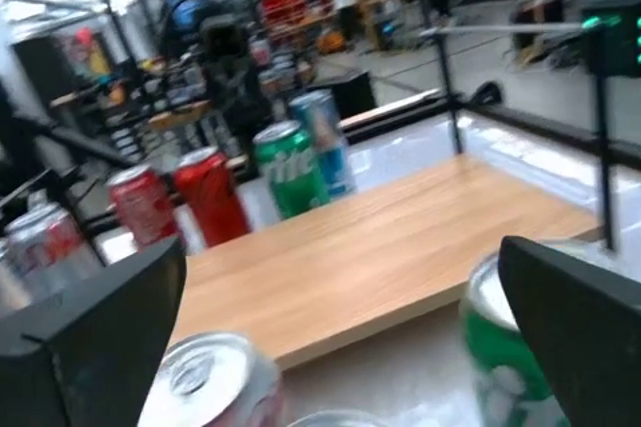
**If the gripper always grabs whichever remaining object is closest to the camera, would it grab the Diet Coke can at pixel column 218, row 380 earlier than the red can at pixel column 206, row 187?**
yes

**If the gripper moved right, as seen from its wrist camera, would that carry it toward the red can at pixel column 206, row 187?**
no

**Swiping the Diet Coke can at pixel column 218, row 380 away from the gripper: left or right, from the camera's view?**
left

